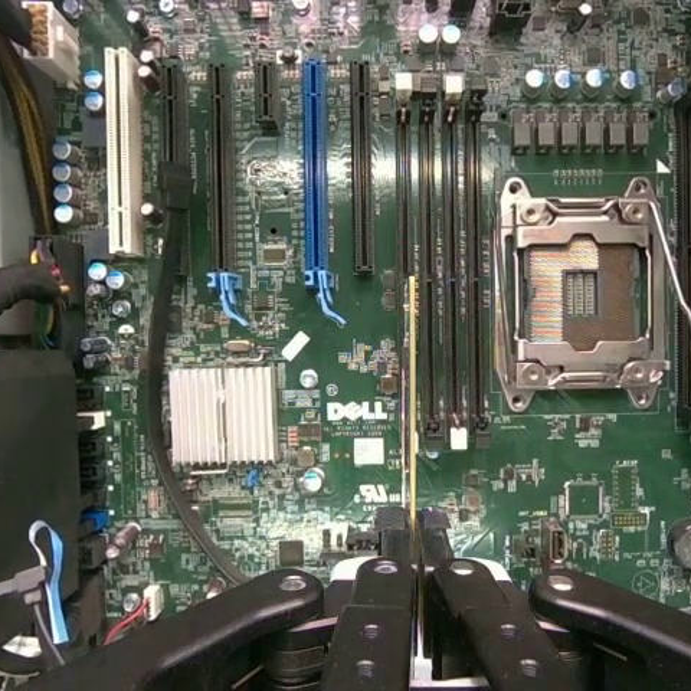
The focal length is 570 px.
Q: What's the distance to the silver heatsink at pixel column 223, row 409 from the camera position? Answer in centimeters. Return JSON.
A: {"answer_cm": 24.6}
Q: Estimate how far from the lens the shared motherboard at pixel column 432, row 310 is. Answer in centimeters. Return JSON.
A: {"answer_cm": 25.0}
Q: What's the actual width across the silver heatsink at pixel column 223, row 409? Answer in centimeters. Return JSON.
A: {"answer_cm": 4.5}
